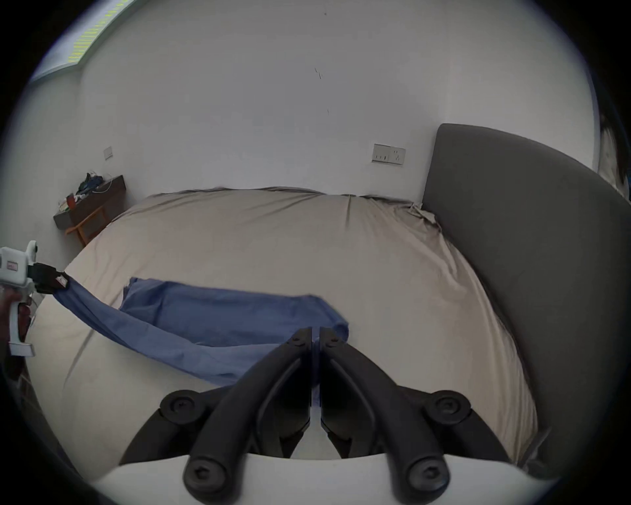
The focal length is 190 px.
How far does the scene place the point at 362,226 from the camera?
2.376ft

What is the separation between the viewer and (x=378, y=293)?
452mm

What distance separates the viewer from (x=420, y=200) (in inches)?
38.75

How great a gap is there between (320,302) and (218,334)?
0.237m

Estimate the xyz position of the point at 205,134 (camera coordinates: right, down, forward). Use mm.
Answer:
(-629, -678, 806)

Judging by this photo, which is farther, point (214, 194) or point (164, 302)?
point (214, 194)

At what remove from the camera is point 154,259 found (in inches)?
19.61

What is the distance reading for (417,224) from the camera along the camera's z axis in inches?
30.50

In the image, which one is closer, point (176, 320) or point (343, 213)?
point (176, 320)

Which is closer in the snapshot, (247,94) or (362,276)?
(362,276)

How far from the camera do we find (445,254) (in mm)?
595

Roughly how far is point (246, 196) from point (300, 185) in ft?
0.990

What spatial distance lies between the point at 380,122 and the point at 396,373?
1.014 metres

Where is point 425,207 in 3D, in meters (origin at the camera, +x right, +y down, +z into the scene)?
(0.608, -0.249, 0.898)

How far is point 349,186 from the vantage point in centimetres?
98.7

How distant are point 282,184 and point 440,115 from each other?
3.217 feet

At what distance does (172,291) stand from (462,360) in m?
0.733

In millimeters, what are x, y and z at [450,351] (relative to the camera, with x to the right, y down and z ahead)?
(303, 221, 308)

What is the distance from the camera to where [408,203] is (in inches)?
37.48

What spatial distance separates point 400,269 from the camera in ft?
1.724

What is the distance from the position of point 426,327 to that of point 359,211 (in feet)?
1.955

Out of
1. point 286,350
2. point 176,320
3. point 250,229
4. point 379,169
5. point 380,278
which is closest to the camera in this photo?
point 286,350

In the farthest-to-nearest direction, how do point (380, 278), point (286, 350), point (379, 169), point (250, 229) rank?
point (379, 169) → point (250, 229) → point (380, 278) → point (286, 350)
